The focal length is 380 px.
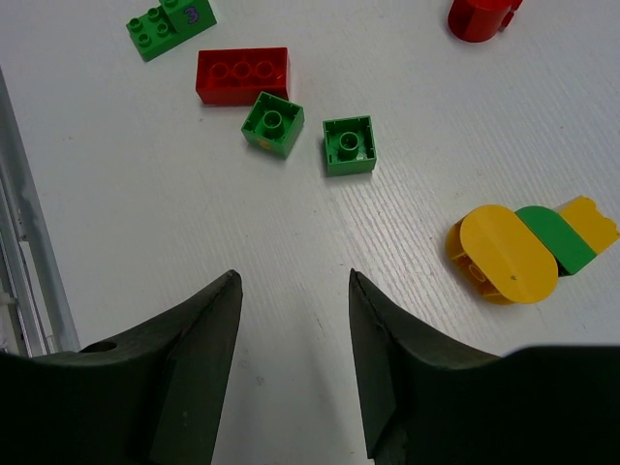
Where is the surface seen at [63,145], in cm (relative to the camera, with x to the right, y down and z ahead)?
(-18.8, -7.1, 28.6)

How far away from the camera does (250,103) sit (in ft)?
0.909

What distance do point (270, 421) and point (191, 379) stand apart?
0.562ft

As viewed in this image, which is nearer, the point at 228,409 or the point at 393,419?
the point at 393,419

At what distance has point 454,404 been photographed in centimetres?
5.0

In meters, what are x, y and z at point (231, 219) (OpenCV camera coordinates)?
(-0.055, -0.013, 0.266)

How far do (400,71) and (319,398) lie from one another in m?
0.237

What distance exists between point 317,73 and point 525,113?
0.153 m

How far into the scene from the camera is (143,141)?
0.282 m

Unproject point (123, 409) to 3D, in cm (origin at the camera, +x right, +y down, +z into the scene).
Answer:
(-2.8, 2.6, 5.7)

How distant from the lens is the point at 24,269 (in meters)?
0.287

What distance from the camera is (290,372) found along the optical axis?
0.798ft

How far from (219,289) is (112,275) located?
0.592 feet

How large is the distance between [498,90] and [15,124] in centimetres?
36.7

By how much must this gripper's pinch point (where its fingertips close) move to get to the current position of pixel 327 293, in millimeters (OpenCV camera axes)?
(18, 20, 102)

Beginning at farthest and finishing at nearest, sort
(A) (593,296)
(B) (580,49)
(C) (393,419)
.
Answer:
(B) (580,49) → (A) (593,296) → (C) (393,419)

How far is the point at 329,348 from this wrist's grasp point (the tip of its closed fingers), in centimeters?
11.1

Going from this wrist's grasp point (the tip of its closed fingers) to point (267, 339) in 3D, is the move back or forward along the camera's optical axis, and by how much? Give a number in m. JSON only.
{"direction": "forward", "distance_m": 0.099}

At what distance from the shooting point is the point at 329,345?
0.245 m

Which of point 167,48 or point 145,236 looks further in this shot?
point 167,48

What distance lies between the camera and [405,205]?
0.259 m

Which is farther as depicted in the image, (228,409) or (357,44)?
(357,44)

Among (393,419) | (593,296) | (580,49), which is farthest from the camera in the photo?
(580,49)

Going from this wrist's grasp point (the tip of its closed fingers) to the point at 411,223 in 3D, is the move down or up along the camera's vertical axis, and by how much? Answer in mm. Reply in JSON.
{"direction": "up", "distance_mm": 27}

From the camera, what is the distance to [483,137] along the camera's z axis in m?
0.265

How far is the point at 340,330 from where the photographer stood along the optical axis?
0.808ft
